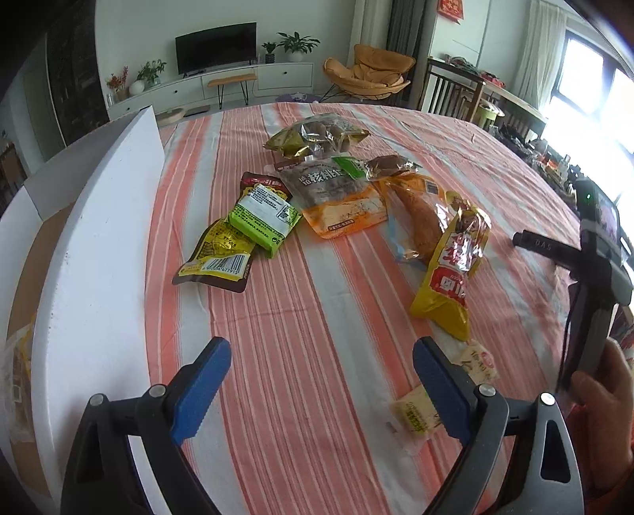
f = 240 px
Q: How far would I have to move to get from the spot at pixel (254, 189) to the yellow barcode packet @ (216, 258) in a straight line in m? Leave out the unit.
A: 0.073
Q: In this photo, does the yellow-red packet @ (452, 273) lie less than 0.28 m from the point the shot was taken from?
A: Yes.
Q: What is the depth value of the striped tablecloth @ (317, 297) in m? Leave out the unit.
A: 0.184
